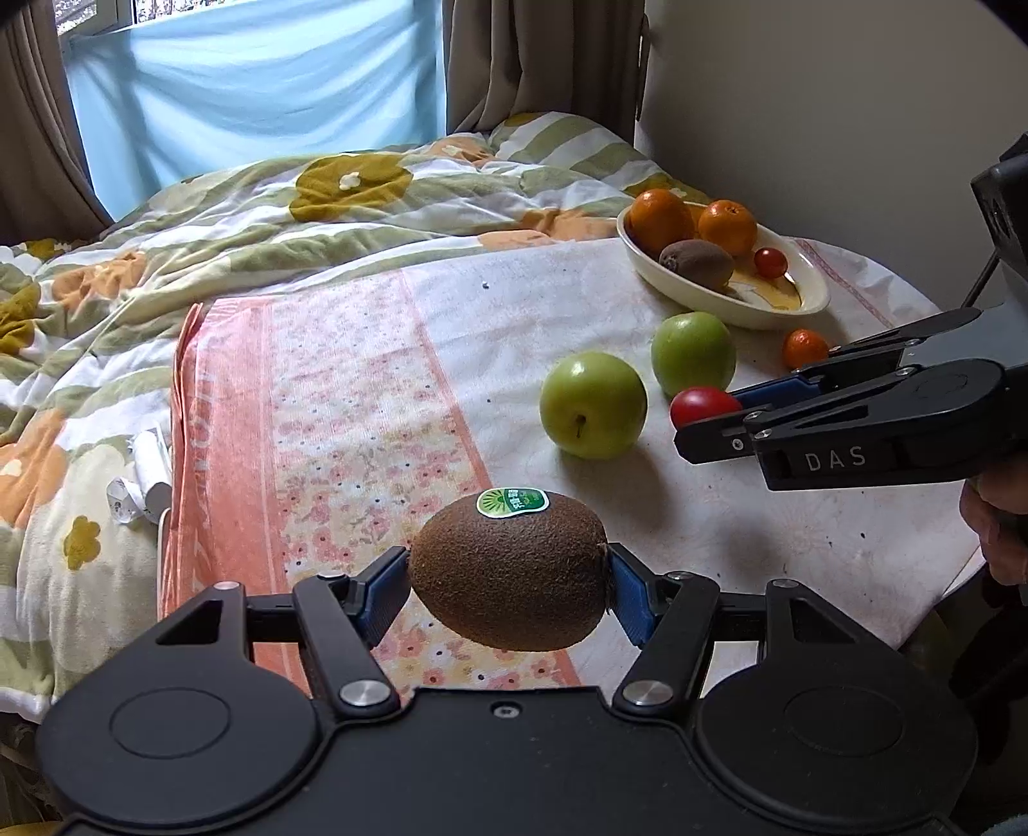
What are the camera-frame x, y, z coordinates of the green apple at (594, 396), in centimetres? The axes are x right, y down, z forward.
(4.1, -2.3, 22.0)

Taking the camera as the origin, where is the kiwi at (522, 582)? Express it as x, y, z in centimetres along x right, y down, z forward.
(0.4, 3.4, 11.9)

